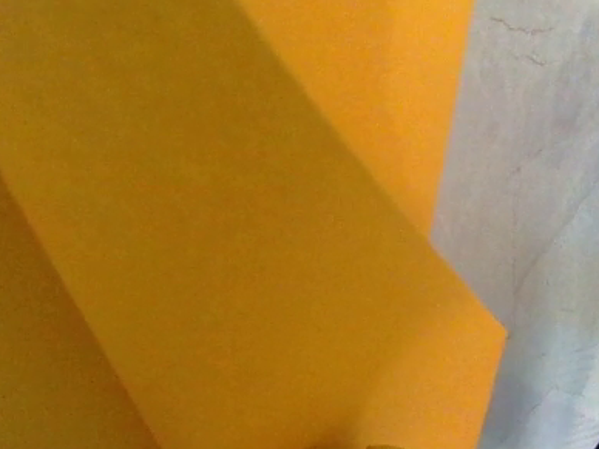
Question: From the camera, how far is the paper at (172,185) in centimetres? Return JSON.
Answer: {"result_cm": 6.2}

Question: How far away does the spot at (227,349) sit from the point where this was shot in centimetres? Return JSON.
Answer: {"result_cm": 7.2}

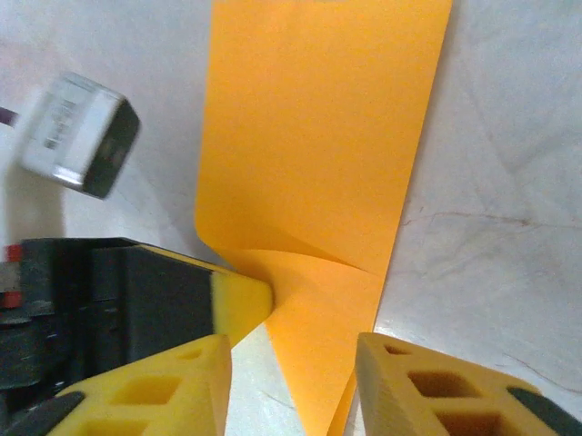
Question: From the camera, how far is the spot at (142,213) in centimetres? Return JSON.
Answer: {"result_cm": 23.2}

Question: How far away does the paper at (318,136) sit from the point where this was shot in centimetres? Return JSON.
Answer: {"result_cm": 14.9}

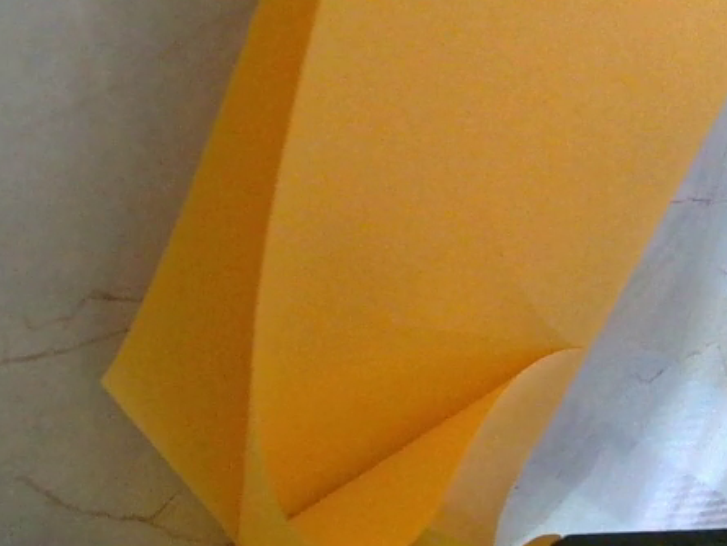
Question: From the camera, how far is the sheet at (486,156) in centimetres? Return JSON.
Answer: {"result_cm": 7.9}

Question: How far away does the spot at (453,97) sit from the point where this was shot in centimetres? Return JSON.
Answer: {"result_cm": 7.0}

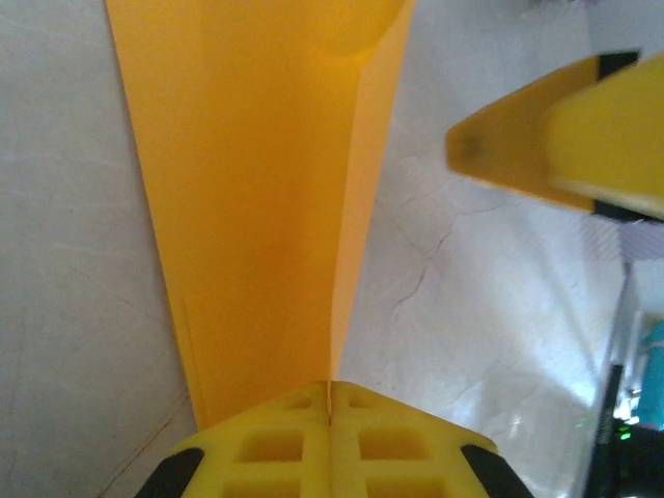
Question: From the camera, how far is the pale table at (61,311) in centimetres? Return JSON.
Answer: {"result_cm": 7.5}

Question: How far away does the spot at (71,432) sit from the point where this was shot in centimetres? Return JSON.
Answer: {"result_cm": 7.5}

